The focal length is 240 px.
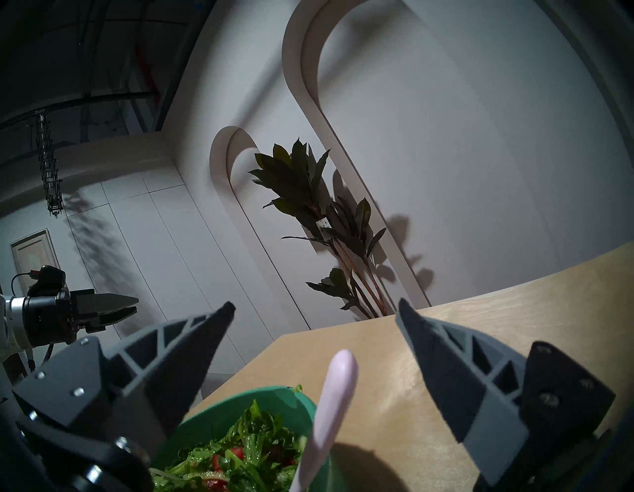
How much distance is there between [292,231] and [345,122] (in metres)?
0.980

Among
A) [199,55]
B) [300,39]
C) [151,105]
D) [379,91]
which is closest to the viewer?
[379,91]

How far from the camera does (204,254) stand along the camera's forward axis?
242.2 cm

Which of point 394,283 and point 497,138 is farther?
point 394,283

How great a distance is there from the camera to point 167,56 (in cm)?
313.1

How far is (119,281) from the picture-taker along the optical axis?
186.0 cm

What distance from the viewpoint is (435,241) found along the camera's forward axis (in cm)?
140.1

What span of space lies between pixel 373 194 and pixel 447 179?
449mm

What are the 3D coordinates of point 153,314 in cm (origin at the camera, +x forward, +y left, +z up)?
(194.4, 138.4, -58.3)

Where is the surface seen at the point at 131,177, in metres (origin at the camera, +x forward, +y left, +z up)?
(2.198, 1.834, 0.689)

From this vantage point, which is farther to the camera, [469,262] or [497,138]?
[469,262]

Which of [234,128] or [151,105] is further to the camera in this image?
[151,105]

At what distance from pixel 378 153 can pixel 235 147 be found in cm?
139.3

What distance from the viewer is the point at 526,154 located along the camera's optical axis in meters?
0.871

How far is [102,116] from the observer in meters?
3.296

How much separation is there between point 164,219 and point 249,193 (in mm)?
898

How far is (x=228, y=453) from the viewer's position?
167 millimetres

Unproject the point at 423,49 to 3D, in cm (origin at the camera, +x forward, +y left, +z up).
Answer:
(106.4, -56.6, 101.0)

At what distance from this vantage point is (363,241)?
4.636 ft

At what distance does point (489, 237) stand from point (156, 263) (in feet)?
8.436

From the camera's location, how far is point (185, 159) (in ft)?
7.991

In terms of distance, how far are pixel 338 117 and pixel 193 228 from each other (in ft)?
5.977

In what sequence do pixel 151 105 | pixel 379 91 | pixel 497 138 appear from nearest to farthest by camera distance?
pixel 497 138 < pixel 379 91 < pixel 151 105
